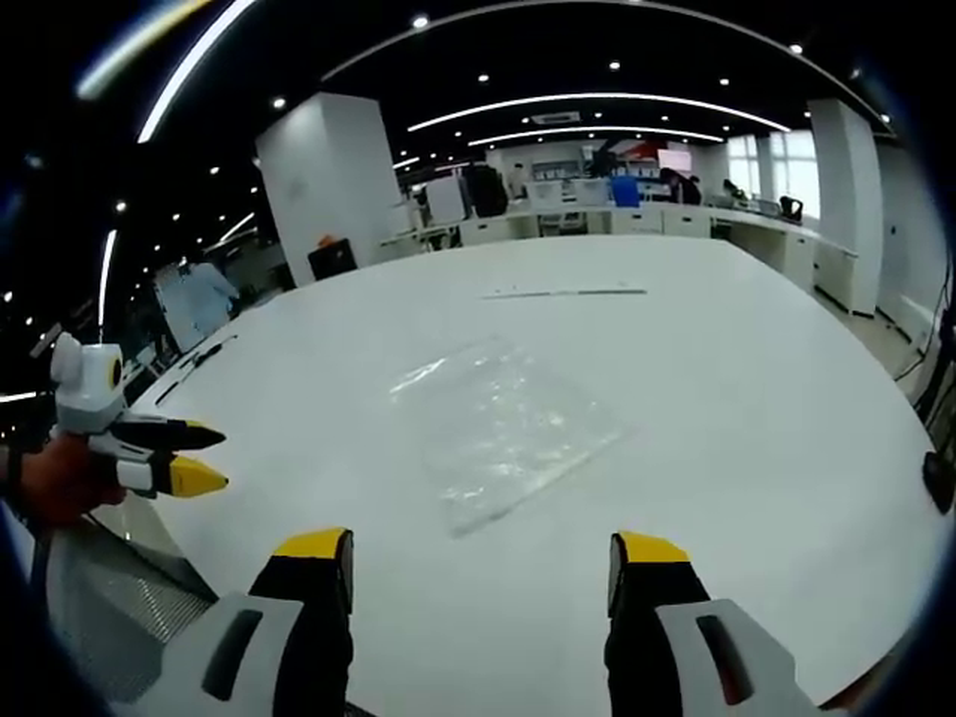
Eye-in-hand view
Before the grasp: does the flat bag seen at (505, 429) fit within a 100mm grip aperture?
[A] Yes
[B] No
B
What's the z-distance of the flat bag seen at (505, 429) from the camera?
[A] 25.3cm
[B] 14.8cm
A
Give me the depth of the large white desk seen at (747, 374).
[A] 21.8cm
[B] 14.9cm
A
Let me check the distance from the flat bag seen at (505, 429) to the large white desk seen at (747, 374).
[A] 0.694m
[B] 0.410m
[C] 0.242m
C
